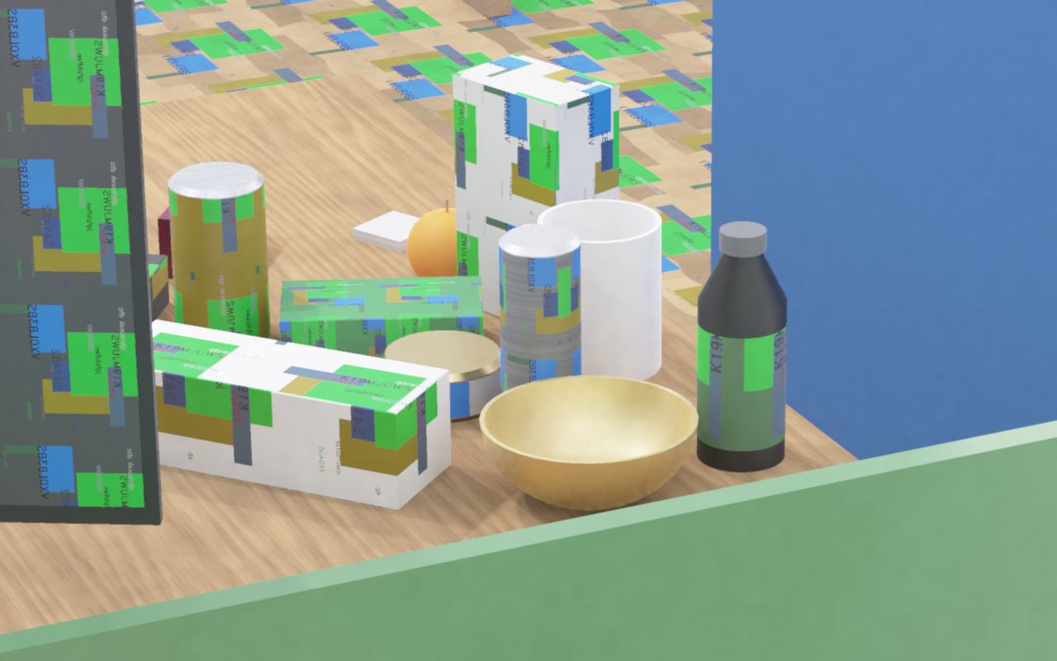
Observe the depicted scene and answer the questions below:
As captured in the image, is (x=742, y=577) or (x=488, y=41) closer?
(x=742, y=577)

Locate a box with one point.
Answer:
(299, 416)

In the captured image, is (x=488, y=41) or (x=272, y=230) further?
(x=488, y=41)

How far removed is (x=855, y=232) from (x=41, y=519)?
1.11 m

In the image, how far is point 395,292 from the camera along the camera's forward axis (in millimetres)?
2571

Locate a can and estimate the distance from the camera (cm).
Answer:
(539, 304), 239.4 cm

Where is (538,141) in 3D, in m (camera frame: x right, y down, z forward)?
(0.007, -0.130, 2.550)

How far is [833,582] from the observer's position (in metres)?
2.08

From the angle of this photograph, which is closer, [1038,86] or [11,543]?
[11,543]

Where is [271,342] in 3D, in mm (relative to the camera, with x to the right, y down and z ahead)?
(-168, 8, 2419)

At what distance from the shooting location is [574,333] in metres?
2.42

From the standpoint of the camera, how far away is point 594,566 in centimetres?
201.4

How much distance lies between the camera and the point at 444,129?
5.46 meters

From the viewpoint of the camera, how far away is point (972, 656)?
214.5 centimetres

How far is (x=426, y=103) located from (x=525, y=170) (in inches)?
118.53

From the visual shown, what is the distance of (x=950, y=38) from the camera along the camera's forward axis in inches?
114.06

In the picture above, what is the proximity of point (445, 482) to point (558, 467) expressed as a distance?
117mm

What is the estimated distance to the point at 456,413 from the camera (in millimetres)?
2456

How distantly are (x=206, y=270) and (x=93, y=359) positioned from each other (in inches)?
17.30
